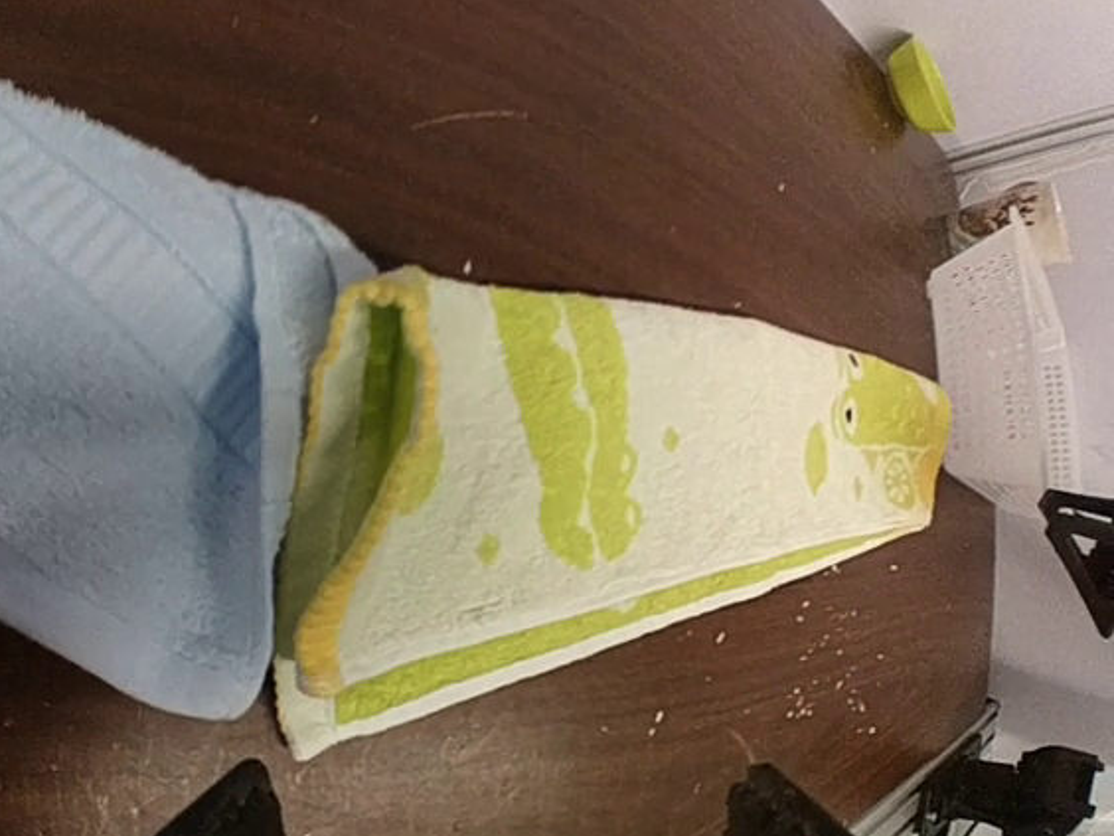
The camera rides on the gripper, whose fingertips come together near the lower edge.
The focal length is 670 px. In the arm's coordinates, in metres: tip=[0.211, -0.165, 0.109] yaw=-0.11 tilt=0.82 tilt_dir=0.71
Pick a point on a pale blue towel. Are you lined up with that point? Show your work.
Pale blue towel: pixel (50, 380)
Spot straight below the gripper: (320, 702)
Gap right in the image ≈ -0.069 m
Gap up in the image ≈ 0.068 m
Image right, in the arm's axes = (cos(yaw), sin(yaw)) = (cos(-0.11), sin(-0.11)) = (0.994, -0.110)
Image up, in the arm's axes = (-sin(yaw), cos(yaw)) = (0.110, 0.994)
Move = gap right × image right + gap up × image up = -0.069 × (0.994, -0.110) + 0.068 × (0.110, 0.994) = (-0.061, 0.075) m
Goal = tip + move = (0.211, -0.165) + (-0.061, 0.075) = (0.150, -0.090) m
Length of the move = √((-0.061)² + 0.075²) = 0.097 m
Lined up (within 0.02 m)? 0.097 ≥ 0.02, so no
